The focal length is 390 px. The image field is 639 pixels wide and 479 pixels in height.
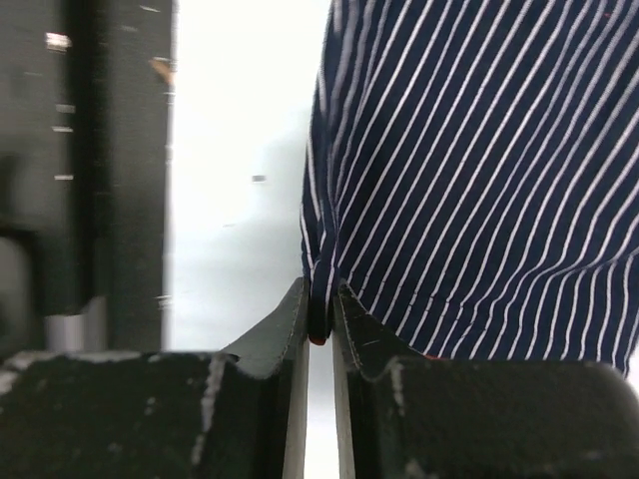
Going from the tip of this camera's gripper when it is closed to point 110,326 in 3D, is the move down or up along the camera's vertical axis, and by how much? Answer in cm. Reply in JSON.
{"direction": "down", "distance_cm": 2.1}

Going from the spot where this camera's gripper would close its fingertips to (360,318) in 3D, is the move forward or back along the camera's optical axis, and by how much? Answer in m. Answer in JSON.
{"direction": "back", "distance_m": 0.049}

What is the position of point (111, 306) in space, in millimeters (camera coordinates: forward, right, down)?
(172, -94, 29)

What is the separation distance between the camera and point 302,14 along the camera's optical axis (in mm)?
130

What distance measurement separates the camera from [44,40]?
125mm

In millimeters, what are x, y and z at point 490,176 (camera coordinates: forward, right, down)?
(145, 62, -25)

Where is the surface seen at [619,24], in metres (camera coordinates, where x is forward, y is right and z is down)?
(0.134, 0.103, -0.076)

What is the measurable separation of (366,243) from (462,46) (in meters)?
0.077

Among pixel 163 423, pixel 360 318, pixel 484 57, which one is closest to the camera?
pixel 163 423

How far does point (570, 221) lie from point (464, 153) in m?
0.050

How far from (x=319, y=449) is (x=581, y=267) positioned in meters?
0.141

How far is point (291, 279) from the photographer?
15.8cm

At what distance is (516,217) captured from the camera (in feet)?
0.488

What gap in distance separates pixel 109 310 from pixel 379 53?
0.154 m

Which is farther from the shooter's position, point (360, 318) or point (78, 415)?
point (360, 318)

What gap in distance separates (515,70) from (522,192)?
4.4cm

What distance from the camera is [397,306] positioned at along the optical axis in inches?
6.24

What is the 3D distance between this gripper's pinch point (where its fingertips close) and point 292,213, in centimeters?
3.0

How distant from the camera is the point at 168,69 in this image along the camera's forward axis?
14.6 centimetres

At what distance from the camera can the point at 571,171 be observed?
0.145 m

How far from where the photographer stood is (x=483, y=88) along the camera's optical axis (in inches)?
5.41

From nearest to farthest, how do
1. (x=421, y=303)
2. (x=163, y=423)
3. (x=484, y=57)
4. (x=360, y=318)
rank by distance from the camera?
1. (x=163, y=423)
2. (x=360, y=318)
3. (x=484, y=57)
4. (x=421, y=303)

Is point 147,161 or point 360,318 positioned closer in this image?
point 360,318

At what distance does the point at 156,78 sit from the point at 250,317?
0.328 feet

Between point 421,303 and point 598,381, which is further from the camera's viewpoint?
point 421,303

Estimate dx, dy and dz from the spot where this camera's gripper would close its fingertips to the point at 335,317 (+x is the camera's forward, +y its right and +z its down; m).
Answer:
(-0.048, 0.004, 0.003)

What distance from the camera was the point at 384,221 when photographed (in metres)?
0.150
